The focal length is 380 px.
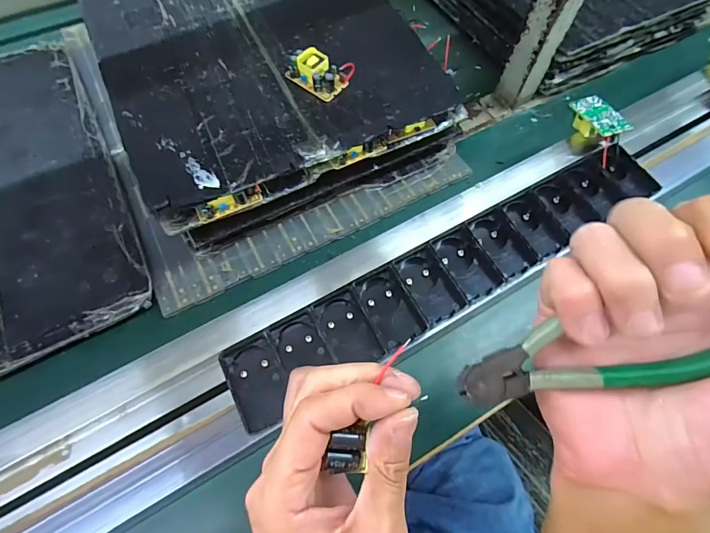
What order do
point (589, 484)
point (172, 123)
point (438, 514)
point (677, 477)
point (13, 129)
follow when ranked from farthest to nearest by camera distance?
point (13, 129) > point (438, 514) > point (172, 123) > point (589, 484) > point (677, 477)

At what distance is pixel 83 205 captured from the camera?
1.457ft

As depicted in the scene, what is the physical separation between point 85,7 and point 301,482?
0.603m

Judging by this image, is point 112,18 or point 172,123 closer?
point 172,123

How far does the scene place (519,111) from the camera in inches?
21.03

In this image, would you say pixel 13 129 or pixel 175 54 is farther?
pixel 13 129

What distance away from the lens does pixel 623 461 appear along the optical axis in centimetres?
16.3

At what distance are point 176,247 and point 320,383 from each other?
311 mm

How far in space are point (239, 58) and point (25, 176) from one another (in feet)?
0.957

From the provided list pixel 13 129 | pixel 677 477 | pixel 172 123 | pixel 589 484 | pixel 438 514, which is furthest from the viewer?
pixel 13 129

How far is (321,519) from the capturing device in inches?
7.10

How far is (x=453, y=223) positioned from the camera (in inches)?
14.92

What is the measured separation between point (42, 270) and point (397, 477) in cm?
43.3

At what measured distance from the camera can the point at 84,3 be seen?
0.478 m

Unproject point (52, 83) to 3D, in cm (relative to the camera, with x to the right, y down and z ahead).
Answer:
(-41.5, -25.2, 52.6)

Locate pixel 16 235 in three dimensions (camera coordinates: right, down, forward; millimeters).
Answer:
(-372, -35, 424)

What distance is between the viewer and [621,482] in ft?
0.538

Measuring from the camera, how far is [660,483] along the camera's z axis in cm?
15.5

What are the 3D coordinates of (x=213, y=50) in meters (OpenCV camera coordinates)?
(-0.163, -0.249, 0.438)

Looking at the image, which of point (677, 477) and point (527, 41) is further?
point (527, 41)

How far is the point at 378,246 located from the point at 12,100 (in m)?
0.533

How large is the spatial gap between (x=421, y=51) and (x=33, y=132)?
1.625 ft

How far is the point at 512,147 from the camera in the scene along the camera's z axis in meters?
0.511
